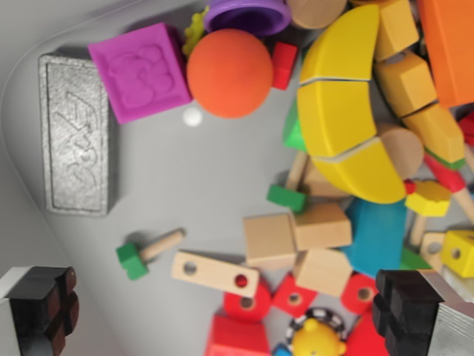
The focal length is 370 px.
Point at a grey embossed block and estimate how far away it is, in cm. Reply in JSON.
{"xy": [77, 137], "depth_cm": 28.5}
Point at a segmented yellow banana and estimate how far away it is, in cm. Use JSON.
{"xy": [344, 111], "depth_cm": 24.7}
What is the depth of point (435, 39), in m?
0.255
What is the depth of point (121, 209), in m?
0.333
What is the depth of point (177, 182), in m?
0.328
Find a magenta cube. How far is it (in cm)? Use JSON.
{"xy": [141, 71], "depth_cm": 24.8}
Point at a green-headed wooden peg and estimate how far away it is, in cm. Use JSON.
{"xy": [148, 254], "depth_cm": 33.2}
